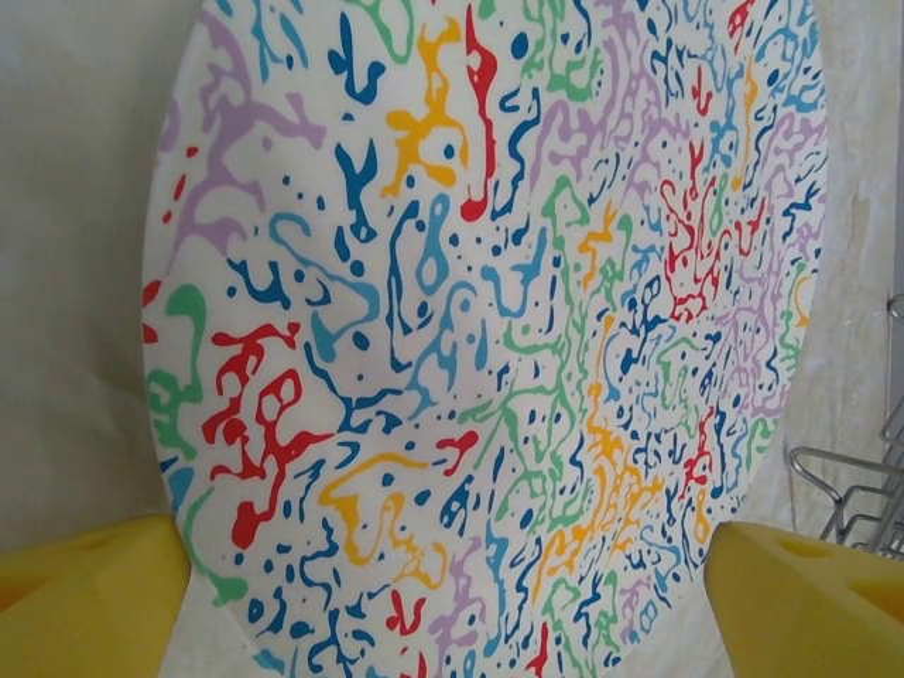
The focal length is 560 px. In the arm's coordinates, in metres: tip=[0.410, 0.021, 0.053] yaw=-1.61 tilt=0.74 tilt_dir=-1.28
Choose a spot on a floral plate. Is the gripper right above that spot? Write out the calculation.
Floral plate: at (482, 325)
Where the gripper would land: (347, 477)
Offset right in the image ≈ 0.037 m
Offset up in the image ≈ 0.027 m
Image right, in the arm's axes = (cos(yaw), sin(yaw)) = (cos(-1.61), sin(-1.61)) = (-0.039, -0.999)
Image up, in the arm's axes = (-sin(yaw), cos(yaw)) = (0.999, -0.039)
Move = offset right · image right + offset up · image up = 0.037 · (-0.039, -0.999) + 0.027 · (0.999, -0.039) = (0.026, -0.038) m
Target = tip + move = (0.410, 0.021) + (0.026, -0.038) = (0.436, -0.017) m
Length of the move = √(0.026² + (-0.038)²) = 0.046 m
Lined up (within 0.02 m)? 0.046 ≥ 0.02, so no
